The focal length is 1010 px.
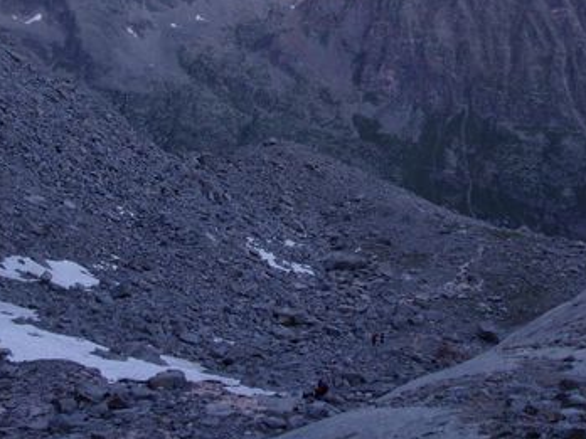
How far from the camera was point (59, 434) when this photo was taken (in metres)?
16.5

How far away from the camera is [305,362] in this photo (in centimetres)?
2702

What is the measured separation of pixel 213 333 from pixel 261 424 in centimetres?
983

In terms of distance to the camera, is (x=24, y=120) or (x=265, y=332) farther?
(x=24, y=120)

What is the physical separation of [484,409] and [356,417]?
1988 mm

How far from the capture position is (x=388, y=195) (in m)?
52.6

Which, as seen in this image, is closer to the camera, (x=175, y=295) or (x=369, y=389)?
(x=369, y=389)

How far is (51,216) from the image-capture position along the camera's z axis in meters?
31.7

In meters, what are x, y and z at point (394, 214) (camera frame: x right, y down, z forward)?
(4.90, -0.26, 48.64)

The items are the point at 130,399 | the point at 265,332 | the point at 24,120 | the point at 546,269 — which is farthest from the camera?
the point at 546,269

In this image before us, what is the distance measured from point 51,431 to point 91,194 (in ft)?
63.1

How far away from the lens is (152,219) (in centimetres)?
3564

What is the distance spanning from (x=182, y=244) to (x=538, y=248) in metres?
19.7

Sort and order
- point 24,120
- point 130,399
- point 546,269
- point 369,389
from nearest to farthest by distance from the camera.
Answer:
point 130,399 < point 369,389 < point 24,120 < point 546,269

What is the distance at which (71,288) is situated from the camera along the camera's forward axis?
2797 centimetres

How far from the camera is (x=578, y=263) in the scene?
45179mm

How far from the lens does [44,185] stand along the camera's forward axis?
33544 mm

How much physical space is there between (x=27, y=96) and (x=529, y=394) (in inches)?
1152

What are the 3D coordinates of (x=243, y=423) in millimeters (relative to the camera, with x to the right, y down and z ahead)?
(-878, 3575, 18016)

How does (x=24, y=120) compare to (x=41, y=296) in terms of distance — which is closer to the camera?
(x=41, y=296)

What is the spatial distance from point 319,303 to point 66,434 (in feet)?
60.6

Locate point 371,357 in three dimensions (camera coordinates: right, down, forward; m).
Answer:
(2.21, 3.89, 28.86)

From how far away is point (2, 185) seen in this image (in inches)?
1244
